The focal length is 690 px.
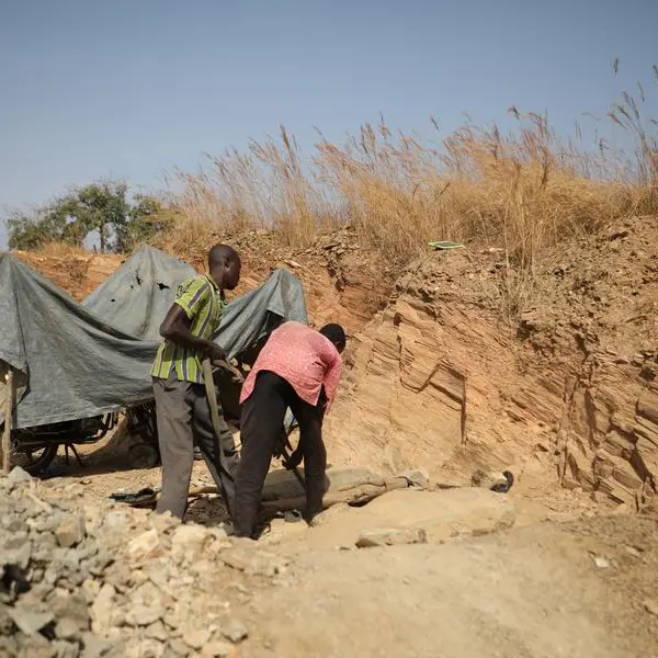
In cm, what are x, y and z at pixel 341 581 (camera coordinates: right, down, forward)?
(6, 113, 308)

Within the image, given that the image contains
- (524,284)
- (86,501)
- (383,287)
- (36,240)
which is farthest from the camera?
(36,240)

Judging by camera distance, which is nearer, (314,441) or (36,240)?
(314,441)

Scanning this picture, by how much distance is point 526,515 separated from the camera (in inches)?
174

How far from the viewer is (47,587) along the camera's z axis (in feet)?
8.61

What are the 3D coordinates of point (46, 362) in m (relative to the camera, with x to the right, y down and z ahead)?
(-2.37, 0.28, 5.78)

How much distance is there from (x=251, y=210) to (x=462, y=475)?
4662mm

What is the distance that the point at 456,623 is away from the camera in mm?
2898

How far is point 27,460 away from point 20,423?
1.01m

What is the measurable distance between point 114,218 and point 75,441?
258 inches

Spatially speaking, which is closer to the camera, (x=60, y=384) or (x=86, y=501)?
(x=86, y=501)

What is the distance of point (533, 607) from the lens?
3.10 meters

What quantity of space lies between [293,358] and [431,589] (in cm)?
154

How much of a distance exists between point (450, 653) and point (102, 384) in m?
4.16

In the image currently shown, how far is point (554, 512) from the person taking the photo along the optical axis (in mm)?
4473

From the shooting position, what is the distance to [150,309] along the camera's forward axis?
22.0ft

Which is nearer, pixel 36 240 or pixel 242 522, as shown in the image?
pixel 242 522

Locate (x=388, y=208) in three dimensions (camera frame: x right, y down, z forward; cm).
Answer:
(61, -123, 706)

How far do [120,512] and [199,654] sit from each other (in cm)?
98

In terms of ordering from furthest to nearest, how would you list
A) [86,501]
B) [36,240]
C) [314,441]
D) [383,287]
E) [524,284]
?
[36,240], [383,287], [524,284], [314,441], [86,501]

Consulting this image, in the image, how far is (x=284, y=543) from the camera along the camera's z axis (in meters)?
4.11

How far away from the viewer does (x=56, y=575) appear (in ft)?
8.84

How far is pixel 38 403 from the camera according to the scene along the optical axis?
5.70 m
